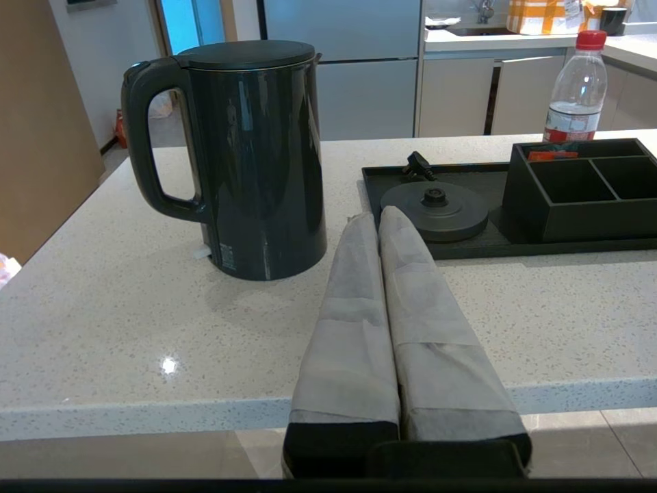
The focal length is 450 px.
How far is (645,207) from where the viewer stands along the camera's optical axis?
0.489 m

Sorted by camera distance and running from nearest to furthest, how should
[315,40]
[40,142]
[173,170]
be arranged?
[173,170] → [315,40] → [40,142]

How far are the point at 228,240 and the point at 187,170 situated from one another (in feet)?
1.143

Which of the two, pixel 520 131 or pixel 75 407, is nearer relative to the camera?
pixel 75 407

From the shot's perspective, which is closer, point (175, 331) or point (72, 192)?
point (175, 331)

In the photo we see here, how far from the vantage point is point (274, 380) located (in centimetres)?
37.3

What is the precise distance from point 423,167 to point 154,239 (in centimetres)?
39.3

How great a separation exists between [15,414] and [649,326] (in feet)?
1.870

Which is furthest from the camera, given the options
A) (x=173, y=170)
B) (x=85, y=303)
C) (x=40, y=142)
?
(x=40, y=142)

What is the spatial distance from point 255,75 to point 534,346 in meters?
0.344

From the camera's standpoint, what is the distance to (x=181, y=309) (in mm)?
452

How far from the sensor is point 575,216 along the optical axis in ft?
1.619

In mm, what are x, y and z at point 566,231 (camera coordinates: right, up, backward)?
(273, 17, -504)

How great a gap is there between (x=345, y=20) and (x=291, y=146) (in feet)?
5.115

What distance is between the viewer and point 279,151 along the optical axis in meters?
0.425

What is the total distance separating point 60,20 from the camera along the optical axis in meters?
2.730

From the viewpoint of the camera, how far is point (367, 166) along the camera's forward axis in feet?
2.464

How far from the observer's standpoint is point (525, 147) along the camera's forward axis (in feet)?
1.863

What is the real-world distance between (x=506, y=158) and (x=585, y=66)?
21.5cm

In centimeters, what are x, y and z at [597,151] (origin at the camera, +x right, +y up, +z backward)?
(34.8, 12.3, -57.0)

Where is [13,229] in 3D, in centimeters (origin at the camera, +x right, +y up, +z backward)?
(-136.8, 7.5, -195.0)

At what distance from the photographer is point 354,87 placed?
6.248 feet

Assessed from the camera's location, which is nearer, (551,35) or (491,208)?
(491,208)
